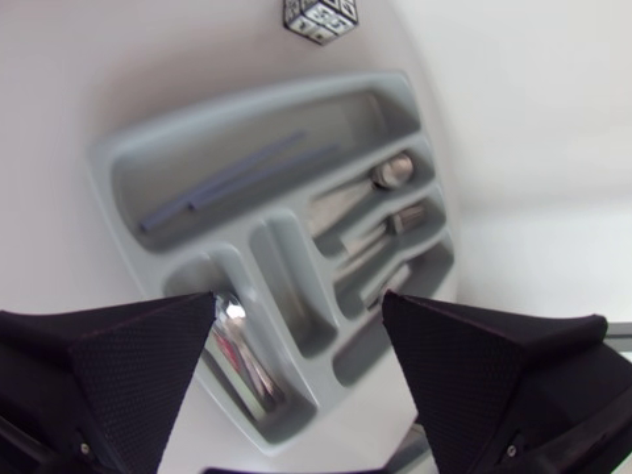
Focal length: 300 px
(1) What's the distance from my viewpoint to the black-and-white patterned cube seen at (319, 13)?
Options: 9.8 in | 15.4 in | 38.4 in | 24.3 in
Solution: 9.8 in
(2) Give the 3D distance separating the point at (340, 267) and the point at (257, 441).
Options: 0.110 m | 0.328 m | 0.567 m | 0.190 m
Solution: 0.190 m
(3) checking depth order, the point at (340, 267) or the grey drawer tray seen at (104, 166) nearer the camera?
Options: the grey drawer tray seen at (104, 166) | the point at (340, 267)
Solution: the grey drawer tray seen at (104, 166)
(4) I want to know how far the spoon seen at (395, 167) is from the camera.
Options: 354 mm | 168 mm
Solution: 354 mm
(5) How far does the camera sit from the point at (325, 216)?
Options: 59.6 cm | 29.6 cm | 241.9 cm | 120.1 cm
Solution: 29.6 cm
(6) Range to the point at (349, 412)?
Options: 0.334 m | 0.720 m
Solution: 0.334 m
